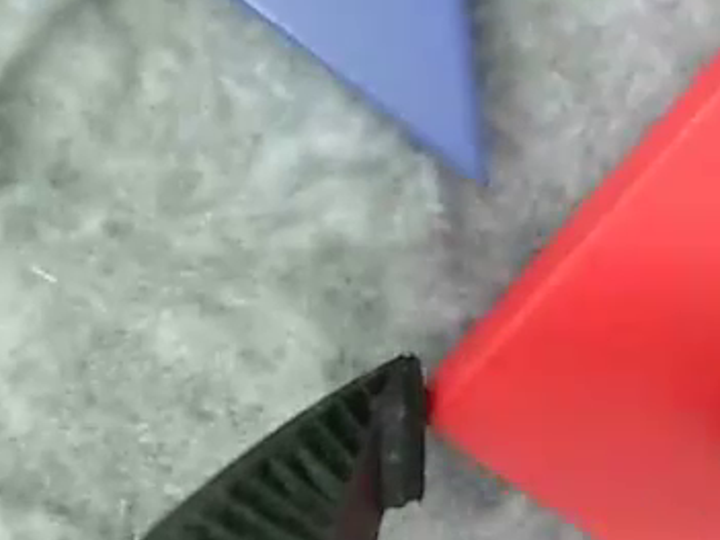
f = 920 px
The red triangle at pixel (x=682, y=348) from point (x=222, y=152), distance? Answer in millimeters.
about 60 mm
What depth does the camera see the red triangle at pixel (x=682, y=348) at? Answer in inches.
about 4.2 in
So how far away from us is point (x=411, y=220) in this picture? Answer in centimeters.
about 11.5 cm
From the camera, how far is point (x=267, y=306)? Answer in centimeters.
about 12.2 cm
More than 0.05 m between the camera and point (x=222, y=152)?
yes
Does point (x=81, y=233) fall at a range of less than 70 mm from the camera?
no
